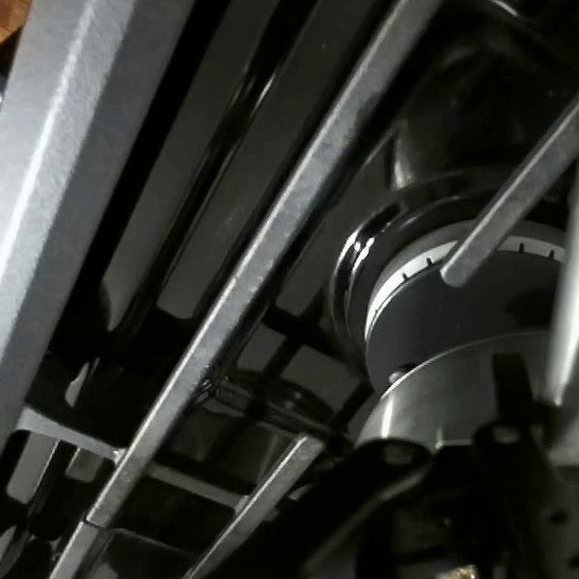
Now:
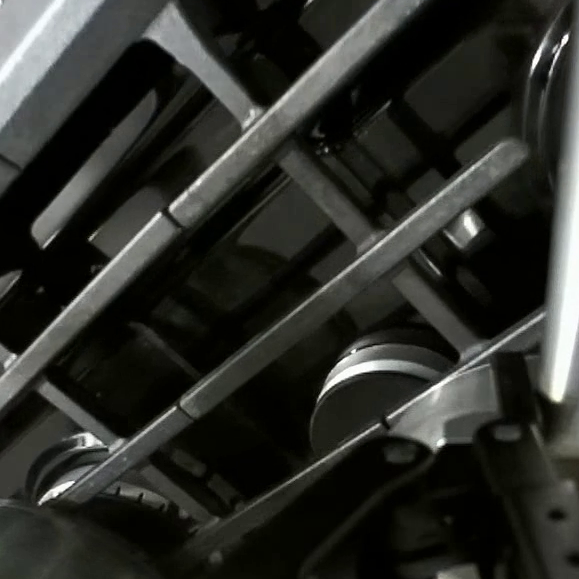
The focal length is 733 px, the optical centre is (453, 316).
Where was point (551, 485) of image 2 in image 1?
on the gripper
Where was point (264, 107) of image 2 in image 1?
[122, 445]
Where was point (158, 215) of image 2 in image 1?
[80, 521]
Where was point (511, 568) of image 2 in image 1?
on the gripper
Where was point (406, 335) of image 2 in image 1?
hidden
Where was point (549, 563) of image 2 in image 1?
on the gripper
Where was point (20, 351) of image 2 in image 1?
out of view
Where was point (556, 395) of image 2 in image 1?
moved
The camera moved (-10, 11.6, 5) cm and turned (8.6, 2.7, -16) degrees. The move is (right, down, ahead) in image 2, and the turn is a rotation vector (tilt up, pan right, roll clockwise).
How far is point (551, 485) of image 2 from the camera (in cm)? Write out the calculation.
Match in image 1: it moves with the camera, so can't triangulate
Depth by eye ≈ 10.5 cm
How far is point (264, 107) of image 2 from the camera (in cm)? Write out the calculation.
Match in image 1: (122, 445)
Lens distortion: small
With the camera's turn undone = (122, 445) rotated by (-8.6, -2.7, 16) degrees = (29, 457)
Parallax in y = 457 − 107 = 350 px
Pixels from centre = 457 − 316 = 141 px
Depth = (focal length × move down − pixels from centre × move ahead) ÷ parallax = (733 × 11.6 − 141 × 5) ÷ 350 = (8502.8 − 705) ÷ 350 = 7797.8 ÷ 350 = 22.3 cm
